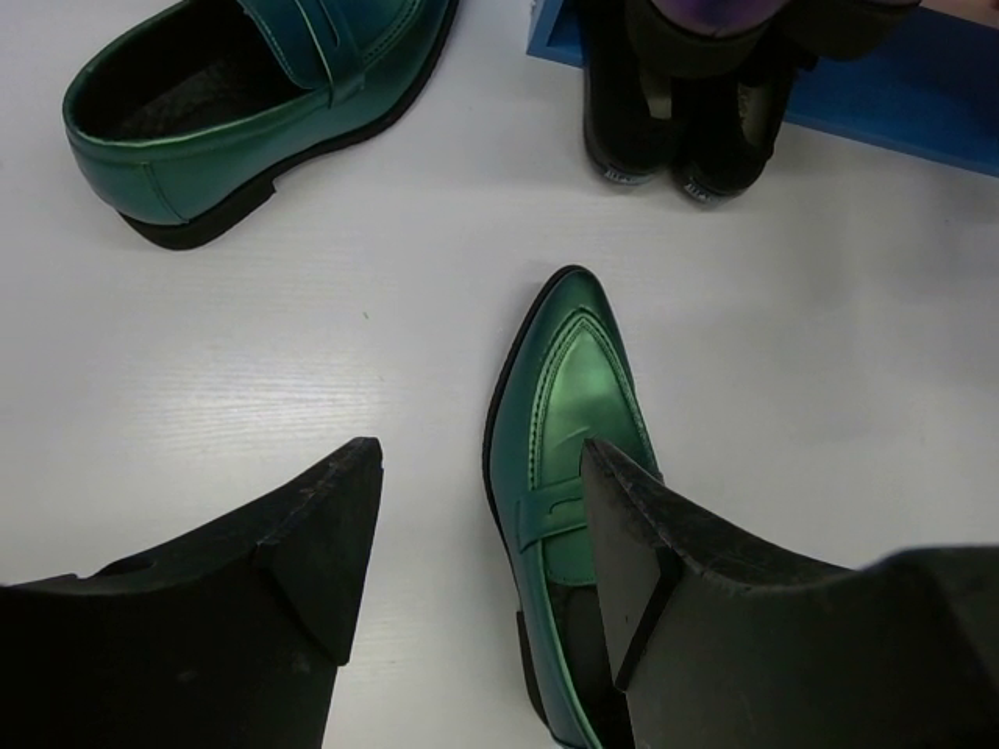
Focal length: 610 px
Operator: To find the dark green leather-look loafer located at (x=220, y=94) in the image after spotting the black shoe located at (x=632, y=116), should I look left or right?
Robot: left
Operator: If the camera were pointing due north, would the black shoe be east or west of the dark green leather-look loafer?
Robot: east
